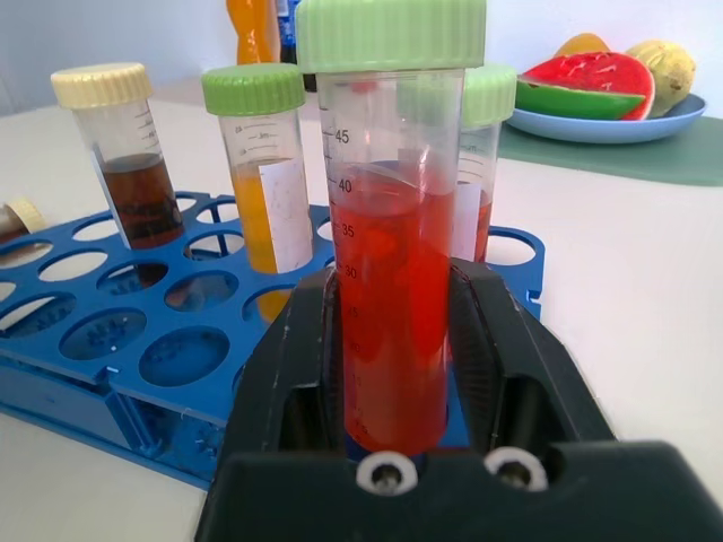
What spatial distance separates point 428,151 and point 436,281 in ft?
0.090

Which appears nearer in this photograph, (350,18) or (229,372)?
(350,18)

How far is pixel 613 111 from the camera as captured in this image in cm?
39.0

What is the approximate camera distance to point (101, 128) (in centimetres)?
17.4

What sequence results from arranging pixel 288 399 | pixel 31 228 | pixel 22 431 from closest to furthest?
1. pixel 288 399
2. pixel 22 431
3. pixel 31 228

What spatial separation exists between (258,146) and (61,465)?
13.5 cm

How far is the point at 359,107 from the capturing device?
0.080m

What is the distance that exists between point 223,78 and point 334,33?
0.294 ft

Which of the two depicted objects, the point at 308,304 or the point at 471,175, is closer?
the point at 308,304

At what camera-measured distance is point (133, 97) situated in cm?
17.0

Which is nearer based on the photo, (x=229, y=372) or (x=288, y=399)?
(x=288, y=399)

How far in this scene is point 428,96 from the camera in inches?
3.10

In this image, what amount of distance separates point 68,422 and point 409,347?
0.465 ft

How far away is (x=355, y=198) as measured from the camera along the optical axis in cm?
8.8

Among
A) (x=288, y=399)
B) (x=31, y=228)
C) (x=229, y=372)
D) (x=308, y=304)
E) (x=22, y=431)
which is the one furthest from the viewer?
(x=31, y=228)

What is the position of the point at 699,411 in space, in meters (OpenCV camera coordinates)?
(0.124, 0.051, 0.166)

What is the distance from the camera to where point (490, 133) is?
13.8 centimetres

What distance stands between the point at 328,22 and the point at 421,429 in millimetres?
91

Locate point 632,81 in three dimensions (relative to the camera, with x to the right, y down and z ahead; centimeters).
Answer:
(24.4, -17.3, 40.7)

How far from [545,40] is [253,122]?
20.42 inches

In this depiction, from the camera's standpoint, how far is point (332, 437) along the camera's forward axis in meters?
0.073

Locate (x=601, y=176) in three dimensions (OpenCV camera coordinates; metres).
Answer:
(0.195, -0.078, 0.367)

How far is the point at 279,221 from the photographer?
171 millimetres
